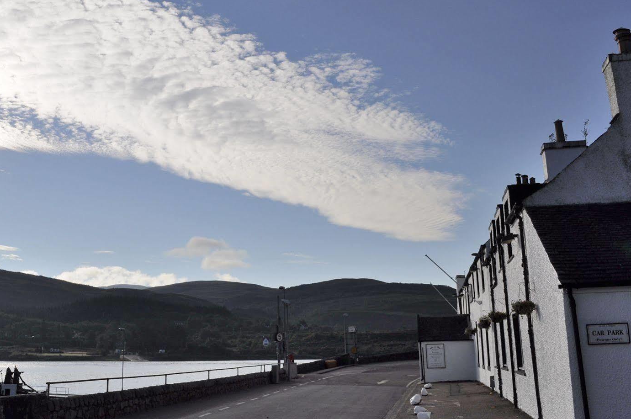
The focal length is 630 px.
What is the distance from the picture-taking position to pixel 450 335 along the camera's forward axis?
40.6m

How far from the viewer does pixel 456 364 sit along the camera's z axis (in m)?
40.0

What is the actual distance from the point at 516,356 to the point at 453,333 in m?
20.5

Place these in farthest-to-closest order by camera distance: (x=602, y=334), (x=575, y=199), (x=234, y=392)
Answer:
(x=234, y=392) > (x=575, y=199) > (x=602, y=334)

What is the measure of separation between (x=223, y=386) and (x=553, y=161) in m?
21.0

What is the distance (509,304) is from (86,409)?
13.6 meters

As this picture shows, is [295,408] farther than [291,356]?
No

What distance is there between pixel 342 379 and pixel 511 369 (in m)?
25.9

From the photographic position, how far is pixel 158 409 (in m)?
25.3

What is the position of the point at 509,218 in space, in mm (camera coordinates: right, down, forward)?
(5254, 230, 17840)

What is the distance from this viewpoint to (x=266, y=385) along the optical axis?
42.5 m

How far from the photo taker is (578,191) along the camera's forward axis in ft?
51.4

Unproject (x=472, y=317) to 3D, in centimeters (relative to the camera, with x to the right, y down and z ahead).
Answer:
(917, 631, 3860)

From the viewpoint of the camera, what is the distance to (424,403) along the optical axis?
2569cm

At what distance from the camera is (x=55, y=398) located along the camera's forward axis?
60.7ft

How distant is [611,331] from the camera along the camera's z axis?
42.2 ft

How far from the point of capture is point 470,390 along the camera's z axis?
30.9 meters

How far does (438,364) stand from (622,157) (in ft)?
87.7

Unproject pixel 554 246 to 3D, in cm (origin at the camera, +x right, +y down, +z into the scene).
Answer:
(507, 78, 1408)

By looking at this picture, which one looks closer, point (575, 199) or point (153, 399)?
point (575, 199)

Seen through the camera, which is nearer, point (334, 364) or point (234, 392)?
point (234, 392)

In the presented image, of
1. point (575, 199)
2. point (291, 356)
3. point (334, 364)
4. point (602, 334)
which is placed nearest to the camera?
point (602, 334)

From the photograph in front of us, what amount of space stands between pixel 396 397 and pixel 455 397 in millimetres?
4025
